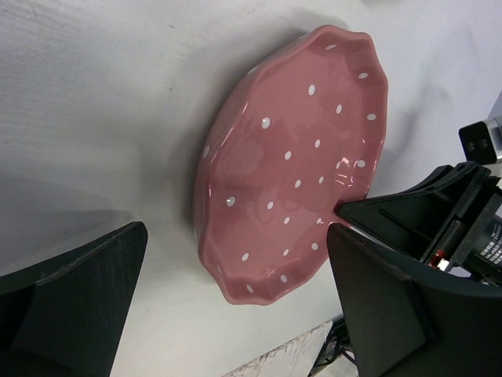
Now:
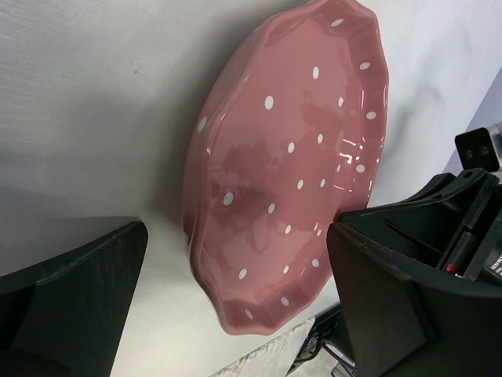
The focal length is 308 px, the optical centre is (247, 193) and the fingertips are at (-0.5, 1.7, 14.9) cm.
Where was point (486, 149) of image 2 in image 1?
[486, 142]
